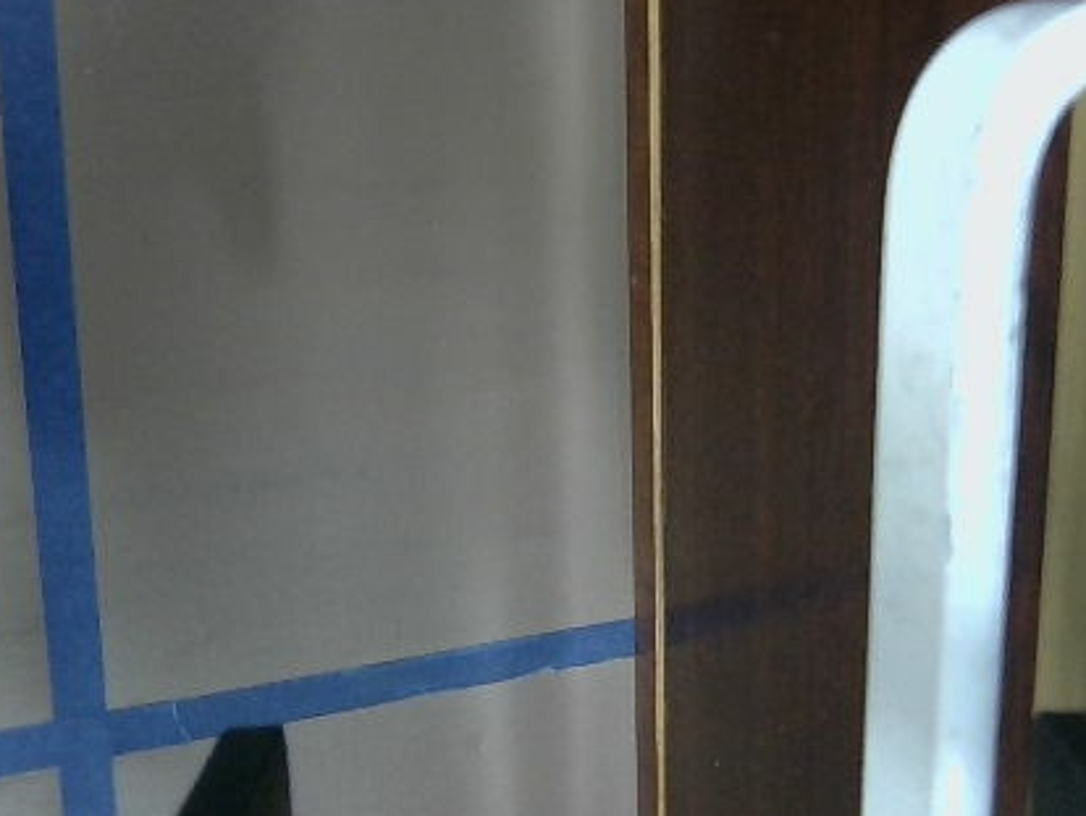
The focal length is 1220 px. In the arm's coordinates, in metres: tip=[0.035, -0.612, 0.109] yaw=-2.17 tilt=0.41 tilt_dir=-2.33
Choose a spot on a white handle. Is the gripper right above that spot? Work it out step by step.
White handle: pixel (985, 108)
Spot straight below the gripper: (414, 495)
Gap right in the image ≈ 0.010 m
Gap up in the image ≈ 0.083 m
Image right, in the arm's axes = (cos(yaw), sin(yaw)) = (cos(-2.17), sin(-2.17)) = (-0.564, -0.826)
Image up, in the arm's axes = (-sin(yaw), cos(yaw)) = (0.826, -0.564)
Move = gap right × image right + gap up × image up = 0.010 × (-0.564, -0.826) + 0.083 × (0.826, -0.564) = (0.063, -0.055) m
Goal = tip + move = (0.035, -0.612) + (0.063, -0.055) = (0.098, -0.667) m
Length of the move = √(0.063² + (-0.055)²) = 0.084 m
Lined up (within 0.02 m)? 0.084 ≥ 0.02, so no
